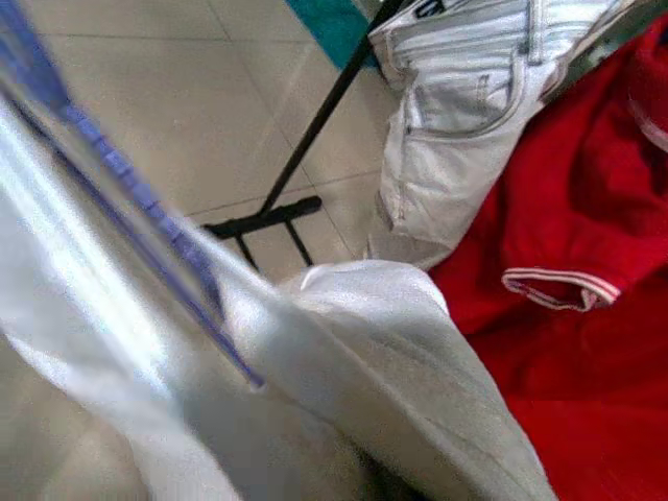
Work out how far point <657, 138> is from the camera's viewpoint. No need to be exact. Answer: ~14 inches
I need the actual distance from point <424, 148> to point <657, 138>, not the on-screen one. No need to be exact. Answer: ~8 inches
Give me the depth of point <570, 36>. No need to be exact. Answer: ~13 inches
What is the depth value of point <561, 346>? No need to be exact. Answer: ~19 inches
